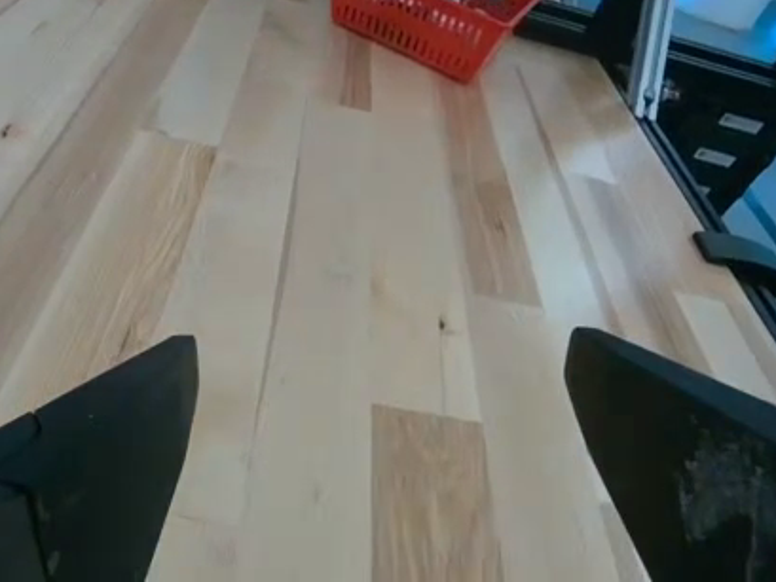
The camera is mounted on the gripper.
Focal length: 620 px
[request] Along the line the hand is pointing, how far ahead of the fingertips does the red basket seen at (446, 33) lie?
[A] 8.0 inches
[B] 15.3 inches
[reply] B
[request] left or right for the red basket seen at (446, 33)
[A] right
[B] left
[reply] A
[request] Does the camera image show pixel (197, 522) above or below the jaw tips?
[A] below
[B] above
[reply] A
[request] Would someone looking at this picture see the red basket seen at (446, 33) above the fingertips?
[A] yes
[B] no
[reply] A
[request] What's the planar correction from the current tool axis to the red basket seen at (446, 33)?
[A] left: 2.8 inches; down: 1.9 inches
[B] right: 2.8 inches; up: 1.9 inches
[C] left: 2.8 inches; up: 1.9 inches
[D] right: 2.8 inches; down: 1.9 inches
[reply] B
